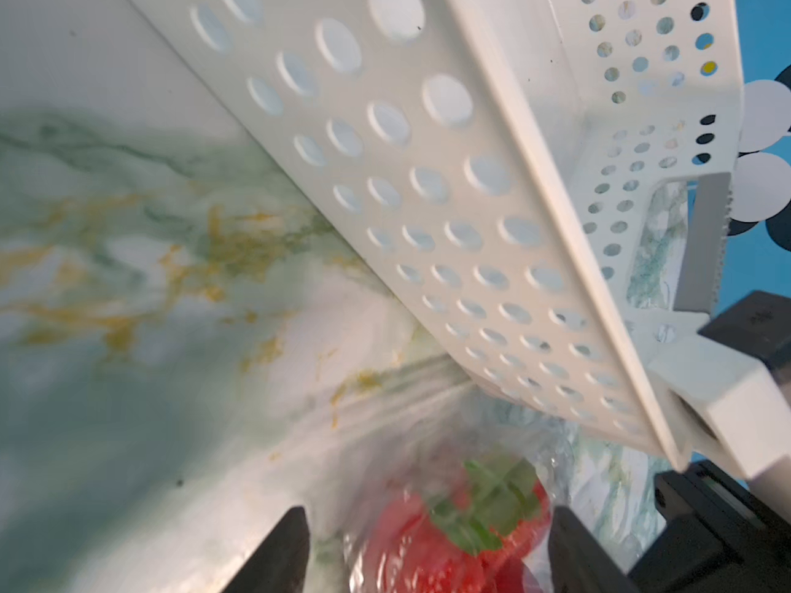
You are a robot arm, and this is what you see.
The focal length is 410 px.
<question>Is the white perforated plastic basket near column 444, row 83 less than 6 centimeters from where the fingers end? (yes/no)</question>
<answer>no</answer>
